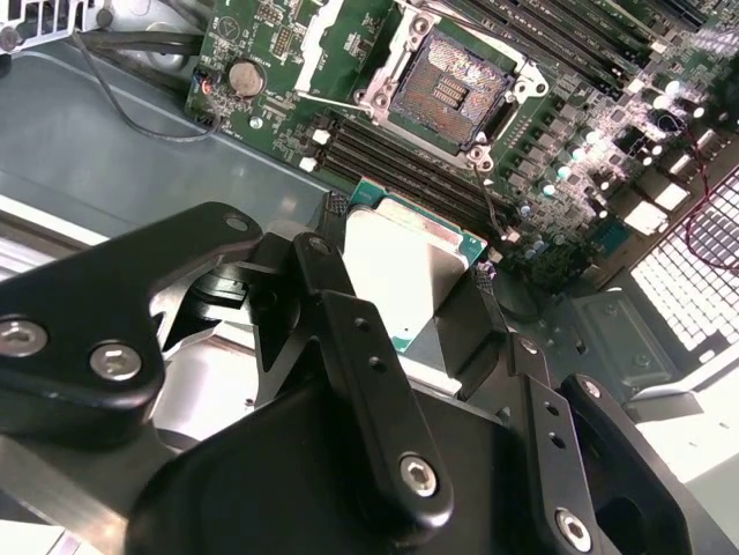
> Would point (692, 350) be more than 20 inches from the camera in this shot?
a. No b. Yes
a.
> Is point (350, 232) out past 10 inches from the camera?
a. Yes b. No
b.
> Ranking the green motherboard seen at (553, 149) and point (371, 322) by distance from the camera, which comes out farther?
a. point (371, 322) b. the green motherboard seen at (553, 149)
b.
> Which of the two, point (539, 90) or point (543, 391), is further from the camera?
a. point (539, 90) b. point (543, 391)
a.
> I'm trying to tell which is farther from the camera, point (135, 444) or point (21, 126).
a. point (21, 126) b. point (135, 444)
a.
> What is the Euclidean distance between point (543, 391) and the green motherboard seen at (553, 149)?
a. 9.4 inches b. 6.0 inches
a.
